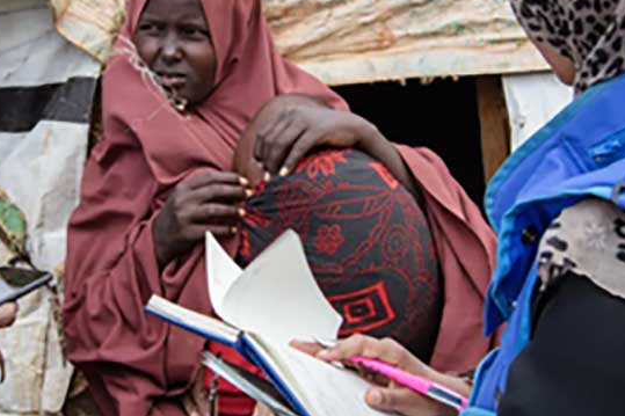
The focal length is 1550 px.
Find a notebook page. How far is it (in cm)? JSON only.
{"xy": [281, 297], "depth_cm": 153.9}
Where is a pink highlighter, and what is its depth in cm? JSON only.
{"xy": [414, 382], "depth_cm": 138.6}
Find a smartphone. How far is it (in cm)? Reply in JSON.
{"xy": [4, 286], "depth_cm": 158.4}
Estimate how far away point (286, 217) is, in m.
2.06
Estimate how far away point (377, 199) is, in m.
2.04
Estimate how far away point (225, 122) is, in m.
2.47
